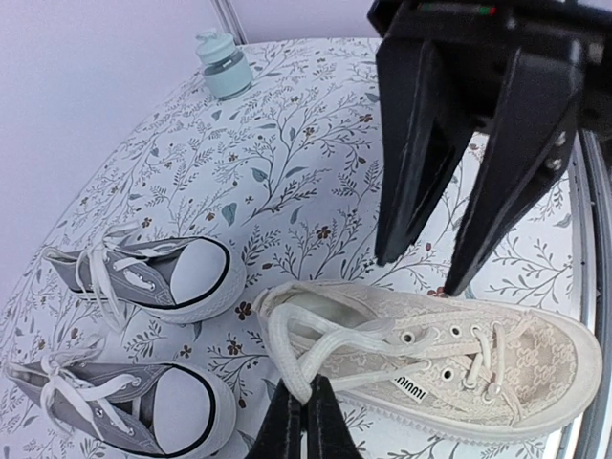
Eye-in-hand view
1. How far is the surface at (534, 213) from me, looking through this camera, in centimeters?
approx. 26.1 centimeters
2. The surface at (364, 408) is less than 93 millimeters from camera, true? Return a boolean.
false
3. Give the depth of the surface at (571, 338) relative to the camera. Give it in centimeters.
approx. 15.0 centimeters
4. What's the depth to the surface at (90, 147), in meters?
approx. 0.497 meters
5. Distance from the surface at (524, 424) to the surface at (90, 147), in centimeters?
approx. 68.2 centimeters
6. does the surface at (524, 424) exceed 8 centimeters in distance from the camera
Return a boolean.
true
